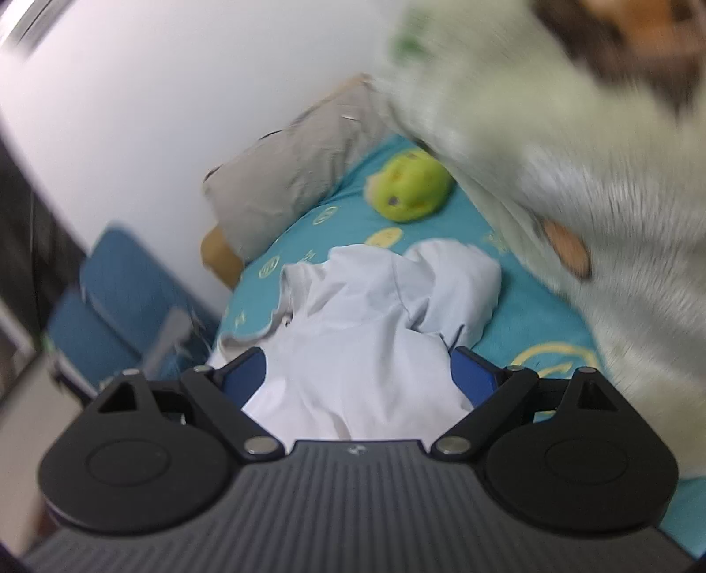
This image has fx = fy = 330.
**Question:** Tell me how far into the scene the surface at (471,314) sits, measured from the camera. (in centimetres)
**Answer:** Roughly 25 cm from the viewpoint.

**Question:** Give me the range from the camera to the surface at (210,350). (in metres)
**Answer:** The depth is 0.98 m.

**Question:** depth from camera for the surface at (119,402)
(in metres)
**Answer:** The depth is 0.07 m.

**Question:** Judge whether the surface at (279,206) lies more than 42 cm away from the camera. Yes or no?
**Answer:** Yes

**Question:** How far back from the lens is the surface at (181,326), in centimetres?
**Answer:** That's 101 cm.

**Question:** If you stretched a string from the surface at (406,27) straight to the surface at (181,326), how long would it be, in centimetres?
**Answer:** Best guess: 113 cm.

